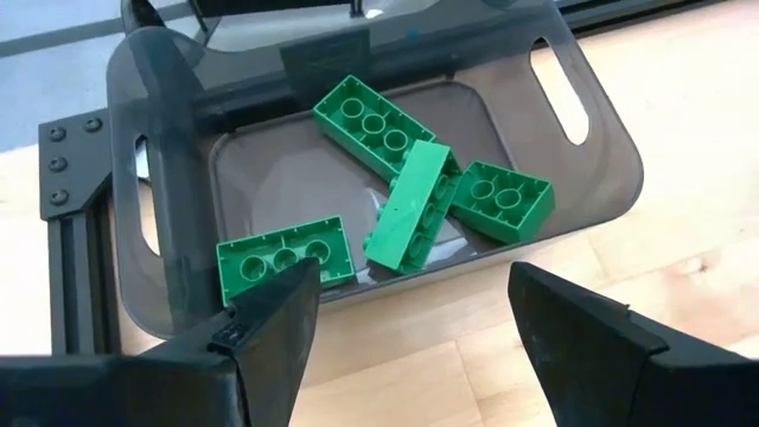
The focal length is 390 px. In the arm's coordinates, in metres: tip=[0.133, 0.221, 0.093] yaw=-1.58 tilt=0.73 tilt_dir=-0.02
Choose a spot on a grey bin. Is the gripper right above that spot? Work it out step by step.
Grey bin: at (179, 202)
Going straight down, the gripper lands at: (400, 326)
Error right in the picture: about -0.116 m
Error up in the picture: about 0.059 m
Picture right, in the arm's axes = (cos(yaw), sin(yaw)) = (cos(-1.58), sin(-1.58)) = (-0.009, -1.000)
Picture up, in the arm's axes = (-sin(yaw), cos(yaw)) = (1.000, -0.009)
Move = error right * picture right + error up * picture up = -0.116 * (-0.009, -1.000) + 0.059 * (1.000, -0.009) = (0.060, 0.115) m
New position = tip + move = (0.133, 0.221) + (0.060, 0.115) = (0.193, 0.336) m
Distance to move = sqrt(0.060^2 + 0.115^2) = 0.130 m
Lined up (within 0.02 m)? 0.130 >= 0.02, so no
